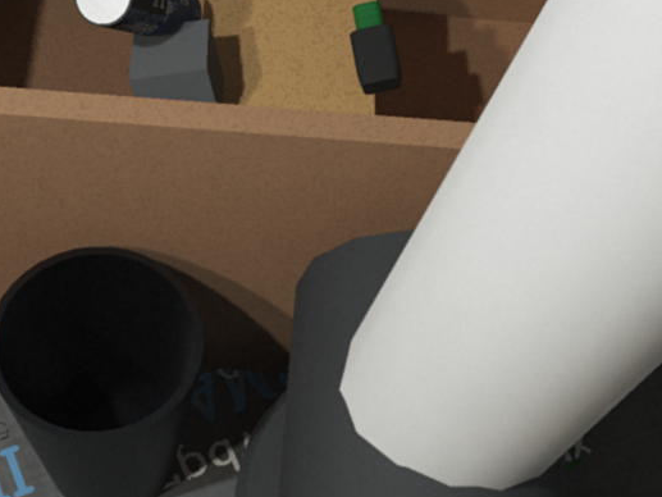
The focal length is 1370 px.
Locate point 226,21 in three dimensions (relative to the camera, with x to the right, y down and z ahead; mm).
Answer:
(-40, -88, 526)

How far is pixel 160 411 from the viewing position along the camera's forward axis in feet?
1.420

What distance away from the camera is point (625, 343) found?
30.6 cm

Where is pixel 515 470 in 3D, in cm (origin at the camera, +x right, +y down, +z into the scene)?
(5.1, 6.1, 37.7)

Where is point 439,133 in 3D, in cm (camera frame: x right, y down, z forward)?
(3.3, -3.5, 41.4)

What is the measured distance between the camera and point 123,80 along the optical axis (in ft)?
2.029

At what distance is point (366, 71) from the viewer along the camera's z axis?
1.665 feet

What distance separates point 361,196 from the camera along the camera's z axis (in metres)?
0.437

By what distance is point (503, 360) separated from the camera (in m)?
0.324

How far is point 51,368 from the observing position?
49.9 cm

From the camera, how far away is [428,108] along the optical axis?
0.625 meters

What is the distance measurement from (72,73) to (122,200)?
0.191 metres

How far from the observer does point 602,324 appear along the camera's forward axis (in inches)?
11.68
